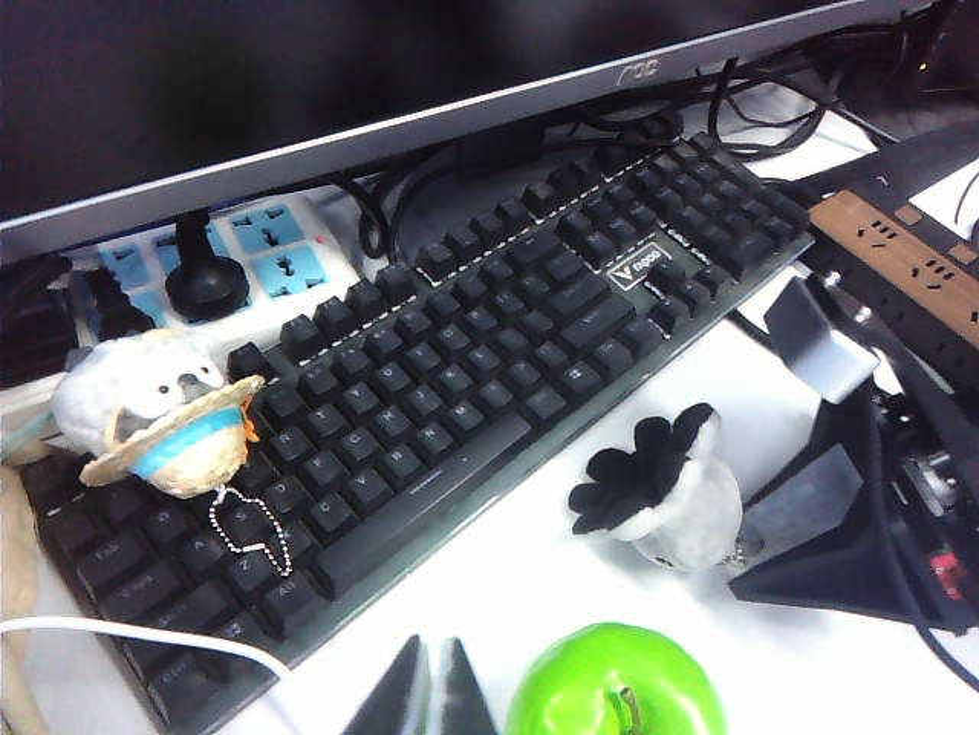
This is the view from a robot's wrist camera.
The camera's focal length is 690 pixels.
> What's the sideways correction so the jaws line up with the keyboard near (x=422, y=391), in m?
Left by 0.031 metres.
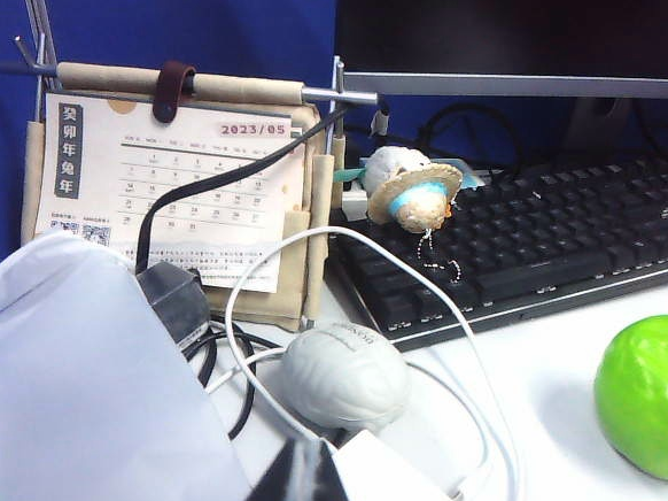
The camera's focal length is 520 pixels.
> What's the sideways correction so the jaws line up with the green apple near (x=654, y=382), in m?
Right by 0.150 metres.
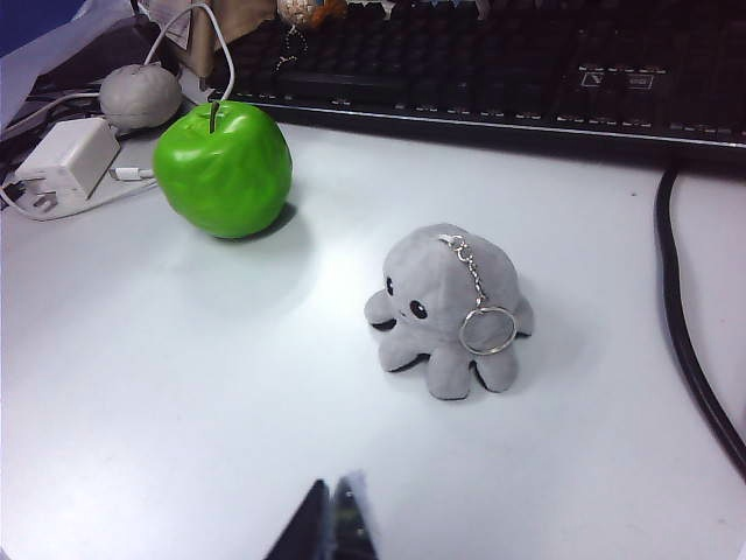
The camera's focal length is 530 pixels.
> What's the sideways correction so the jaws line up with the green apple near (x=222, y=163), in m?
Left by 0.084 metres.
